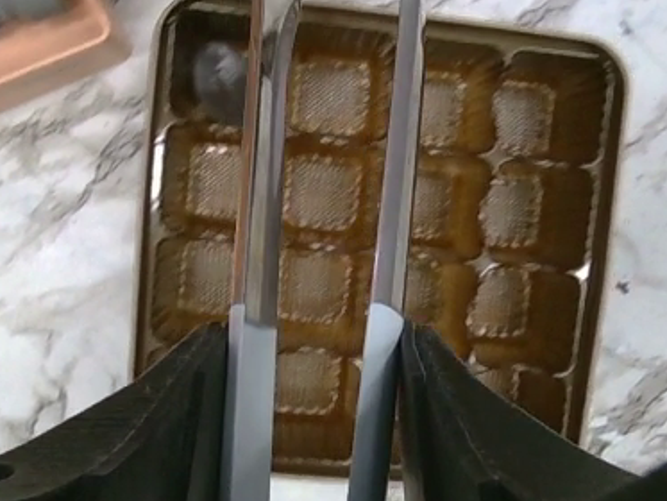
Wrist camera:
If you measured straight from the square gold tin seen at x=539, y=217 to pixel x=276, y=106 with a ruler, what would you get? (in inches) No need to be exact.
8
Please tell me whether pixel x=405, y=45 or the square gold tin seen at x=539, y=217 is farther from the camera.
square gold tin seen at x=539, y=217
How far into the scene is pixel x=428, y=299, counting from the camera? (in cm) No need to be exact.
32
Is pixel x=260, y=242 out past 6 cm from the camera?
Yes.
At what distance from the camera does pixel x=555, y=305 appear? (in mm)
304
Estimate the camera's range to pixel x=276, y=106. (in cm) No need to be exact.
15
